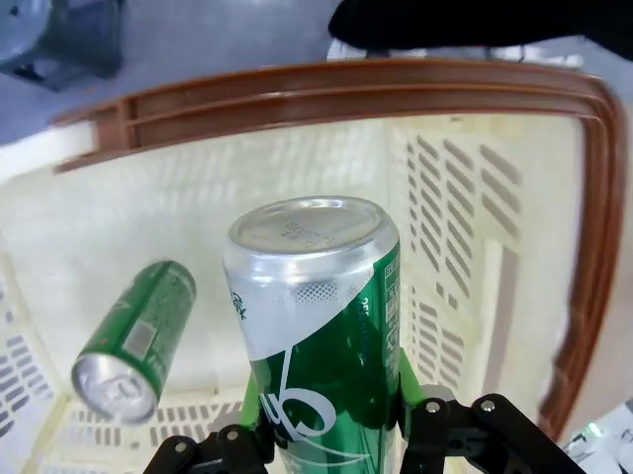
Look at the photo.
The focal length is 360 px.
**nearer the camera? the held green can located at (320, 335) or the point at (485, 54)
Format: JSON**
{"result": "held green can located at (320, 335)"}

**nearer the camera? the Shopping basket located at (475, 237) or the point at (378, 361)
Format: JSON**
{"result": "point at (378, 361)"}

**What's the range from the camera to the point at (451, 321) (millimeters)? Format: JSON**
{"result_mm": 224}

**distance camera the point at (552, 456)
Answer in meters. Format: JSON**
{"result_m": 0.067}

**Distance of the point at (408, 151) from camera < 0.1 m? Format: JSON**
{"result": false}

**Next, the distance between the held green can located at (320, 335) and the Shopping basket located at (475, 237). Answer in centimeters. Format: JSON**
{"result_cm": 14.8}

